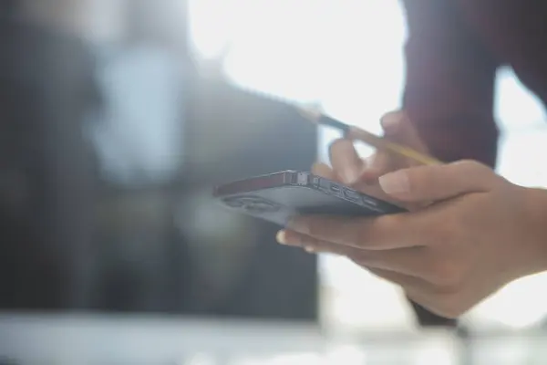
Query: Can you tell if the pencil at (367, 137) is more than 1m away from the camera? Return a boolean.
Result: False
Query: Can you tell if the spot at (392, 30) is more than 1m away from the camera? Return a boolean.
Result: False
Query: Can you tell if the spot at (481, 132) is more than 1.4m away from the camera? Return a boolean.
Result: False
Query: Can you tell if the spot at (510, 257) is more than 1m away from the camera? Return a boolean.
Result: False
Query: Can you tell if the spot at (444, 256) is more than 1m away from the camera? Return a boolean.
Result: False
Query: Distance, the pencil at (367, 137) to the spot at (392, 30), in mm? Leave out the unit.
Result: 112
